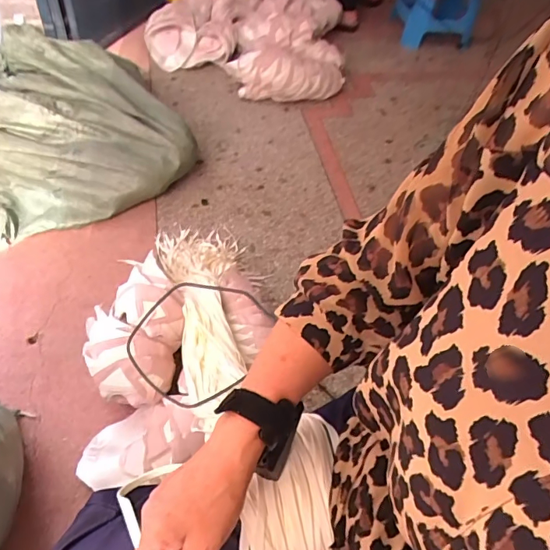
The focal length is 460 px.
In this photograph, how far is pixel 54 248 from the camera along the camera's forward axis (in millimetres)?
1189

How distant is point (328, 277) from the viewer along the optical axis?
1.193 ft

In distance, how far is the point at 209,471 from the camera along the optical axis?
1.068 feet

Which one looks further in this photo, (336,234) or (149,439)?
(336,234)

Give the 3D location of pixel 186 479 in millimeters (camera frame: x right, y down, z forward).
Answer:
(-65, 151, 329)

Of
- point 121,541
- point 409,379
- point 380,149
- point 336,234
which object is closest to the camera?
point 409,379

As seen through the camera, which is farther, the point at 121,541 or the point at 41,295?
the point at 41,295

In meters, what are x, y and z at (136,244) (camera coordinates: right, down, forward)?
(-0.373, -0.081, 1.231)

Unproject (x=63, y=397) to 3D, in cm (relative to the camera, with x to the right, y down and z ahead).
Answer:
(-44.2, 25.6, 93.1)

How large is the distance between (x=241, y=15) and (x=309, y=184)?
114.9cm

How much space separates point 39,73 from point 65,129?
0.594 feet

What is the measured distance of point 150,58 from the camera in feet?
6.28

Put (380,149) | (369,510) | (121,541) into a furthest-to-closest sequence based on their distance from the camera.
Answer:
(380,149) > (121,541) > (369,510)

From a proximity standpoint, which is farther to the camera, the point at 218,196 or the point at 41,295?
the point at 218,196

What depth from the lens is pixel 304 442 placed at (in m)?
0.42

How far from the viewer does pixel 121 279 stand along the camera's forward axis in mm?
1149

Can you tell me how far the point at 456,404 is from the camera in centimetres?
21.8

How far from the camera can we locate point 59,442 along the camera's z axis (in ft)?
2.85

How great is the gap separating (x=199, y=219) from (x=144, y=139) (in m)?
0.26

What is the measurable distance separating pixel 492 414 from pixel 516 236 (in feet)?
0.26

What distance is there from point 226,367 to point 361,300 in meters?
0.48

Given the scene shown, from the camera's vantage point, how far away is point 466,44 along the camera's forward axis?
2.18 meters

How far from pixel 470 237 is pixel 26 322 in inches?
39.54
